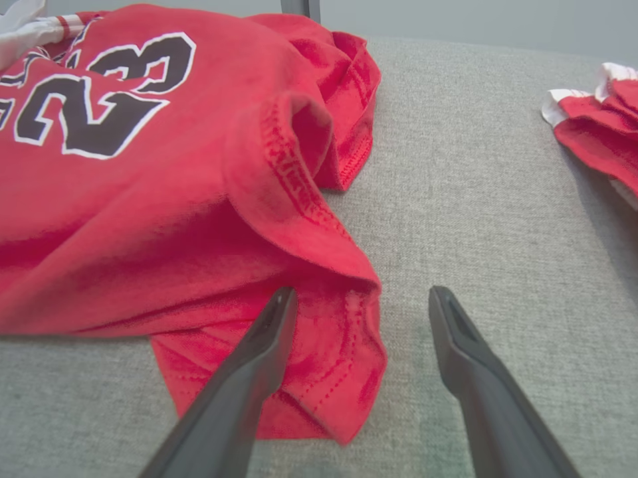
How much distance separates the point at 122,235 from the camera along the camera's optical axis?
0.102 meters

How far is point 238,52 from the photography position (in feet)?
0.518

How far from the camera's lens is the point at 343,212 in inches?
5.38

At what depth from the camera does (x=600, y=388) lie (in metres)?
0.093

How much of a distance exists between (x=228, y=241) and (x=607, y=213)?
16.0cm

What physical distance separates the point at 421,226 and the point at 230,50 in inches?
4.69

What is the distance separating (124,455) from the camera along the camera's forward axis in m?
0.094

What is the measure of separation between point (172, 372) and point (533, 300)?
12.7 centimetres

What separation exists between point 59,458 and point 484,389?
120 mm

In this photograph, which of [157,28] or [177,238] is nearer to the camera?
[177,238]

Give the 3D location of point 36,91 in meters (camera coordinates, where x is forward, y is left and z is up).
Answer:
(0.175, 0.137, 0.072)

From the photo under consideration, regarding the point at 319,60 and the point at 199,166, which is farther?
the point at 319,60

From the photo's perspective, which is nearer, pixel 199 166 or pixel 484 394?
pixel 484 394

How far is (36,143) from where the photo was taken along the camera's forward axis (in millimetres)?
155

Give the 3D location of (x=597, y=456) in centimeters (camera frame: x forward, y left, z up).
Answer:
(8.2, -8.3, -6.5)

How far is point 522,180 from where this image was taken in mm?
149

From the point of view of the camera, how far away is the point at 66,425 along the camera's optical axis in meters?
0.101

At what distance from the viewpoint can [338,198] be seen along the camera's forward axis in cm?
14.3

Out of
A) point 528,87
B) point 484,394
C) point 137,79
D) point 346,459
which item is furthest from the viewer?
point 528,87

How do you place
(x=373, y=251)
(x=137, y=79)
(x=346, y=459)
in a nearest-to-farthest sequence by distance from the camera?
1. (x=346, y=459)
2. (x=373, y=251)
3. (x=137, y=79)

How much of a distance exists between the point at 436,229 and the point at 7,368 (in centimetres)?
15.8

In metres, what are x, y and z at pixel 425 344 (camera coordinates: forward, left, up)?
(0.102, -0.035, -0.035)

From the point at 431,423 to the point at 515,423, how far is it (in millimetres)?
39
